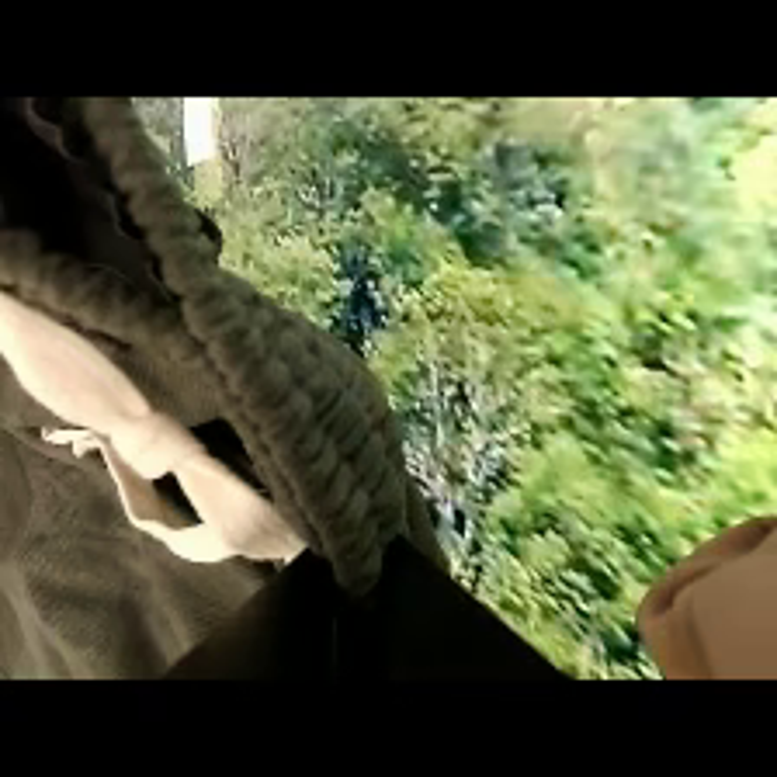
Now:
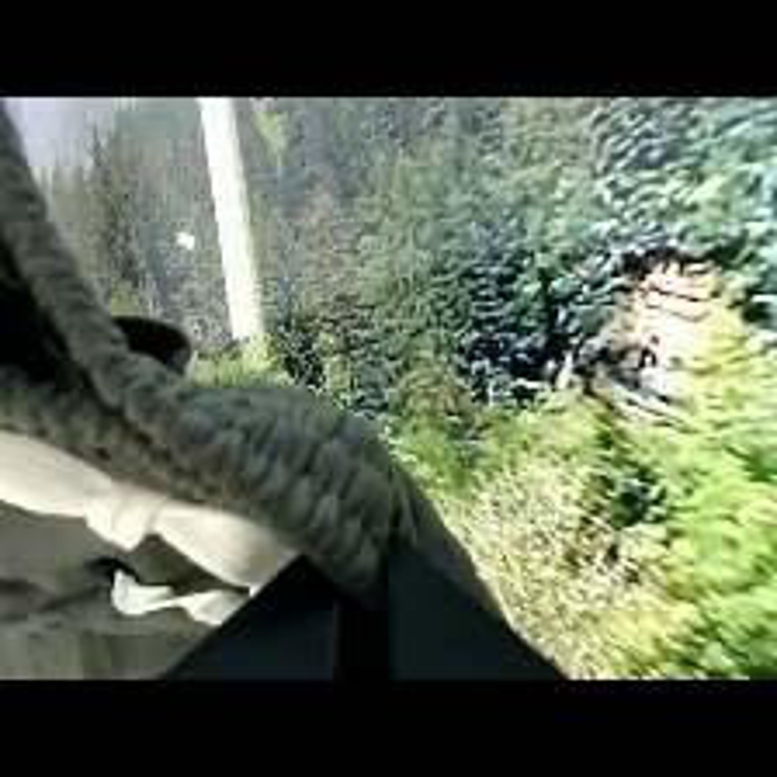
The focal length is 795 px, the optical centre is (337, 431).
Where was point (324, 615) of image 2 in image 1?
on the gripper
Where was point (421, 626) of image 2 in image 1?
on the gripper
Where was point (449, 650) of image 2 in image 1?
on the gripper
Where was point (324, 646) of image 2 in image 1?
on the gripper
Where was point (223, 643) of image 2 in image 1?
on the gripper
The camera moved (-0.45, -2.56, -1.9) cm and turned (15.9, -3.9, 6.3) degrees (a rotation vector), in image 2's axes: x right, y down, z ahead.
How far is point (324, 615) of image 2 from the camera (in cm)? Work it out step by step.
Same point in image 1: it moves with the camera, so can't triangulate
Depth by eye ≈ 12.2 cm
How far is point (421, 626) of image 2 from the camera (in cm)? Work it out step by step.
Same point in image 1: it moves with the camera, so can't triangulate
Depth by eye ≈ 11.7 cm
